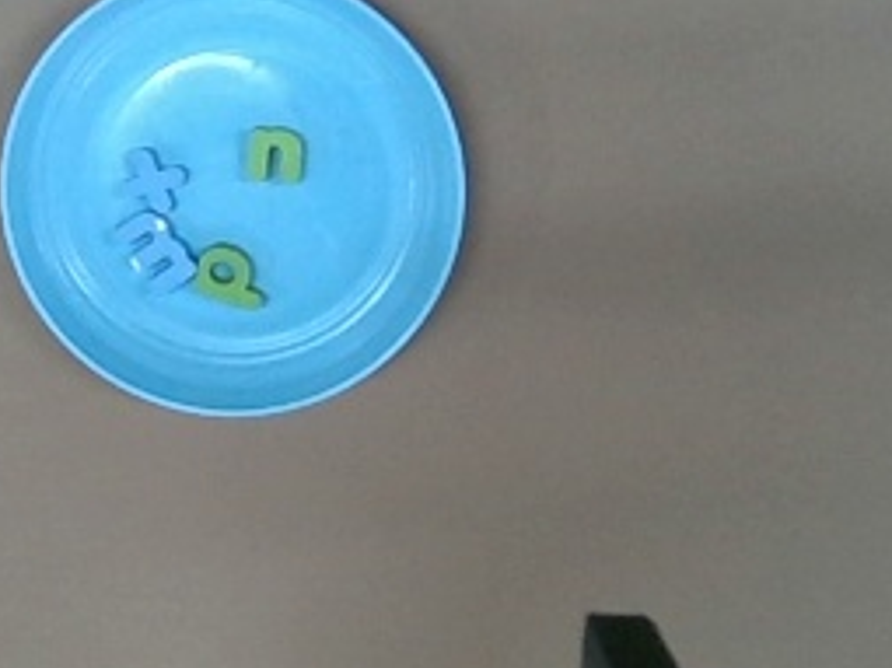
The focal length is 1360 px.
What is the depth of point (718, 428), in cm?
62.1
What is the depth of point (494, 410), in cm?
62.2
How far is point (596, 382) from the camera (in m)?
0.619
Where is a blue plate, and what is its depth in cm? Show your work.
Position in the image: (236, 162)
Edges: (1, 190), (463, 190)
Apparent span = 463 - 1 = 462 px
Actual span: about 19.9 cm
Depth = focal length * actual span / apparent span = 1360 * 19.9 / 462 = 58.6 cm
